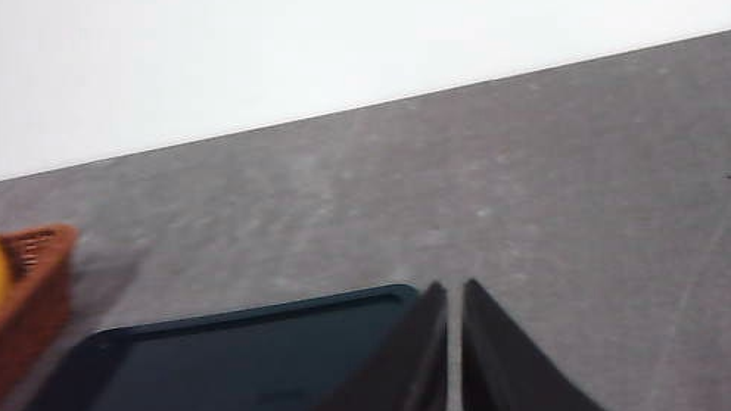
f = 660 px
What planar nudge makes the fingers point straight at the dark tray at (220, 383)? 14.7 cm to the left / 22.4 cm down
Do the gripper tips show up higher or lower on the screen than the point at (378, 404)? higher
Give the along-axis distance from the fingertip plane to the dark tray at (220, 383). 23.7 cm
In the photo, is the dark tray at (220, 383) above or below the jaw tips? below
